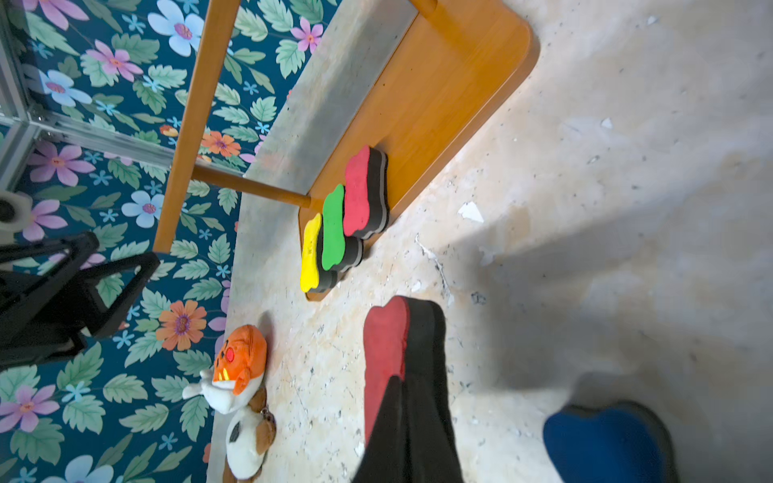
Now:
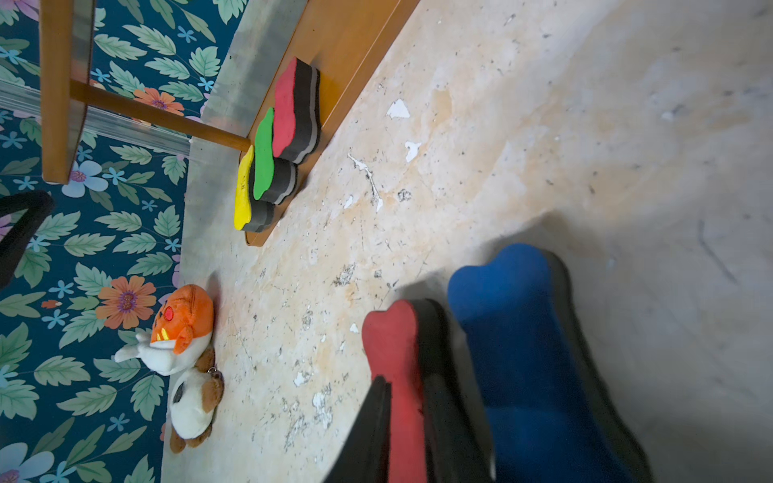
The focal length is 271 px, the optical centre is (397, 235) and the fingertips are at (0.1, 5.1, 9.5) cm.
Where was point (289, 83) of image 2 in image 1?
[362, 169]
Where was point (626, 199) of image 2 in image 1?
[733, 379]
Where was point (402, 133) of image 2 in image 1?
[475, 236]
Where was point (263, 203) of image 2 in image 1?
[329, 272]
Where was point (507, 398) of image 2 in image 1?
out of view
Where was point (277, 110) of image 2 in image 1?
[349, 190]
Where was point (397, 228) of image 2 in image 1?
[471, 329]
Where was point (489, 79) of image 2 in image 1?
[572, 211]
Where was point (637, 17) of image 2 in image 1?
[736, 198]
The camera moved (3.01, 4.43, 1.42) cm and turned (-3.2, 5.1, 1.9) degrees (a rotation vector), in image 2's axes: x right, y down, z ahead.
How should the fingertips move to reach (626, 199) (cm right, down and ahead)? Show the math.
In image 1: (733, 379)
Lens distortion: small
With the camera's turn undone = (733, 379) rotated by (3.2, -5.1, -1.9) degrees = (674, 338)
Parallax in y = 338 - 199 = 139 px
Pixels from centre = 338 - 235 = 103 px
Depth = (focal length * move down - pixels from centre * move ahead) / parallax = (271 * 4.43 - 103 * 1.42) / 139 = (1200.53 - 146.26) / 139 = 1054.27 / 139 = 7.6 cm
Right of the camera = (x - centre x) * depth / focal length = (626 - 397) * 7.6 / 271 = 6.4 cm
Down from the camera = (y - centre y) * depth / focal length = (199 - 235) * 7.6 / 271 = -1.0 cm
From the fingertips = (right, down, depth) - fingertips = (6.4, -1.0, 7.6) - (0.1, 5.1, 9.5) = (6.3, -6.1, -1.9) cm
Is that point where the fingertips would close? no
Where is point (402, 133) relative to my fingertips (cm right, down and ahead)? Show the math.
In image 1: (475, 236)
Lens distortion: small, but non-square pixels can throw off triangulation
Depth by eye: about 15.4 cm
Right of the camera: about 0.2 cm
Down from the camera: about -5.4 cm
From the fingertips = (right, down, depth) - fingertips = (0.2, -5.4, 15.4) - (0.1, 5.1, 9.5) = (0.1, -10.5, 5.9) cm
Is that point where the fingertips would close? no
